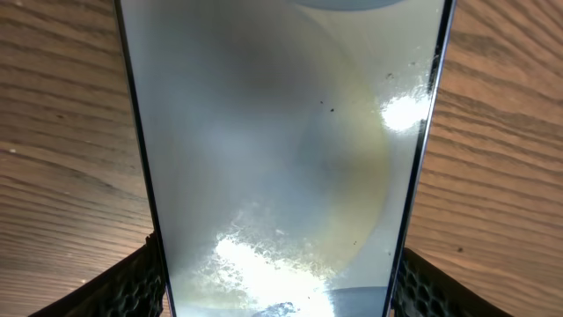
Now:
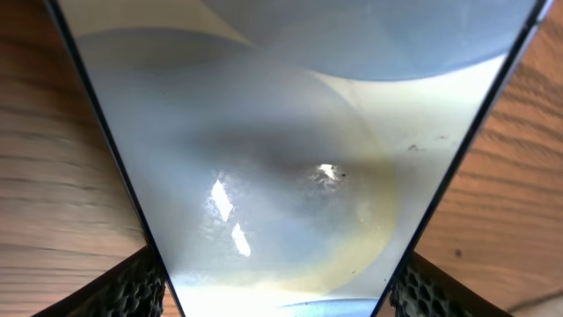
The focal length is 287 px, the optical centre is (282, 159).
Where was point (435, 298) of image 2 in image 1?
on the gripper
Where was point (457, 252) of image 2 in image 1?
[459, 248]
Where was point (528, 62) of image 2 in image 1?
[477, 97]
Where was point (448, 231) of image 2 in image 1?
[445, 226]
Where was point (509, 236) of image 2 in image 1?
[507, 238]
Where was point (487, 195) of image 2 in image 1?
[473, 196]
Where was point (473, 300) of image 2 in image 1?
on the gripper
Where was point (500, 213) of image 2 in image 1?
[490, 214]
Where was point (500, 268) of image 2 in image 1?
[508, 272]
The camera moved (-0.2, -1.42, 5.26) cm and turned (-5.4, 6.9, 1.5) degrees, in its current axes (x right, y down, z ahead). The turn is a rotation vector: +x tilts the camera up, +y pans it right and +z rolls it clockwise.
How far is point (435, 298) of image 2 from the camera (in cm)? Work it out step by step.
Match in image 1: it moves with the camera, so can't triangulate
Depth ~ 6.8 cm
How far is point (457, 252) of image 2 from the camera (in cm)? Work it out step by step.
Match in image 1: (459, 248)
Lens distortion: small
With the camera's turn undone = (459, 248) rotated by (5.4, -6.9, -1.5) degrees = (413, 211)
Disparity in x = 413 - 457 = -44 px
Pixels from centre = 413 - 282 = 131 px
Depth = (focal length * move right - pixels from centre * move ahead) / disparity = (287 * (-0.2) - 131 * 5.26) / (-44) = (-57.4 - 689.06) / (-44) = -746.46 / (-44) = 17.0 cm
